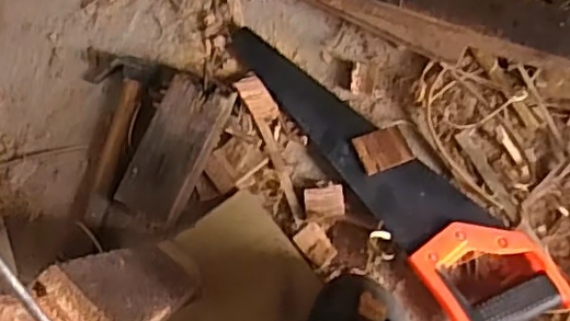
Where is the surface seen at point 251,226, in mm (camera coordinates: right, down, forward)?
(-36, 68, 693)

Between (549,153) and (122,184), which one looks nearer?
(122,184)

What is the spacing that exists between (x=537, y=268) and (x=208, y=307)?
345 mm

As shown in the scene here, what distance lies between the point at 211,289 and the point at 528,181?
0.36 meters

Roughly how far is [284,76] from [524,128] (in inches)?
10.77

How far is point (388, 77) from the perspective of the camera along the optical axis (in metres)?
0.77

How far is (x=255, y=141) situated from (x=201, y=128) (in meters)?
0.07

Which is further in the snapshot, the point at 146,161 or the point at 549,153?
the point at 549,153

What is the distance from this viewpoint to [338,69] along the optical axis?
0.77 metres

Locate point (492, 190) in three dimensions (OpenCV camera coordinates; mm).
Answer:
(222, 30, 744)

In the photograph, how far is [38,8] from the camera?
29.34 inches

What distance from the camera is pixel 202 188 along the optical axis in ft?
2.32

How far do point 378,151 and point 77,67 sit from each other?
0.35m

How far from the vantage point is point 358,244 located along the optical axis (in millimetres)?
709

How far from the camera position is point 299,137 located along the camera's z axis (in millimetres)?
732

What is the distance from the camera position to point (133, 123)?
690 mm

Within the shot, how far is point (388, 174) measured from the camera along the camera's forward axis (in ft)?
2.39

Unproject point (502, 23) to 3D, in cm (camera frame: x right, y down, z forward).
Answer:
(22.4, -14.3, 70.0)

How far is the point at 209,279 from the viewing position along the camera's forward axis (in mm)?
679

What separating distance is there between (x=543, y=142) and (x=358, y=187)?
217 millimetres

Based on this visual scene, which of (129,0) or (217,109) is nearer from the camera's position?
(217,109)
